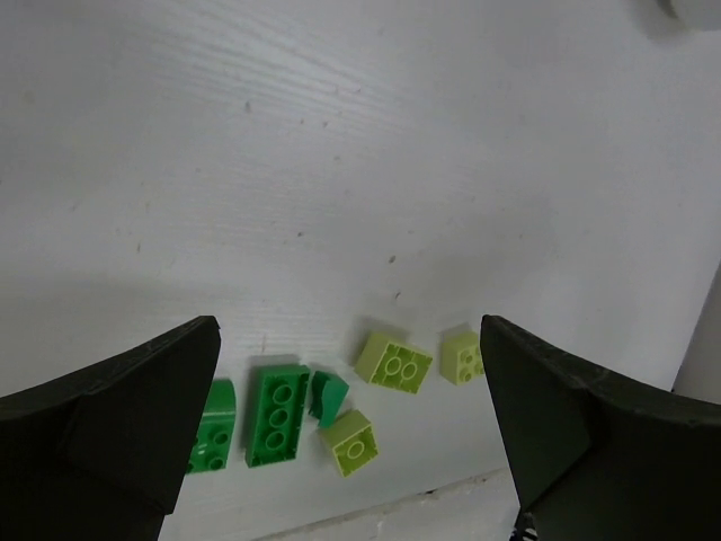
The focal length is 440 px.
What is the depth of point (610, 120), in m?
0.38
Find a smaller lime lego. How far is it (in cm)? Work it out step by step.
Pixel: (462, 363)
Endpoints: (456, 336), (464, 382)
Span in the image = sqrt((464 - 456)^2 + (382 - 336)^2) = 47 px
Real span: about 3.5 cm
Depth = focal length * real span / span in the image = 440 * 3.5 / 47 = 32.8 cm
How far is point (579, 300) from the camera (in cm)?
43.7
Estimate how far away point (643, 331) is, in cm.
53.9
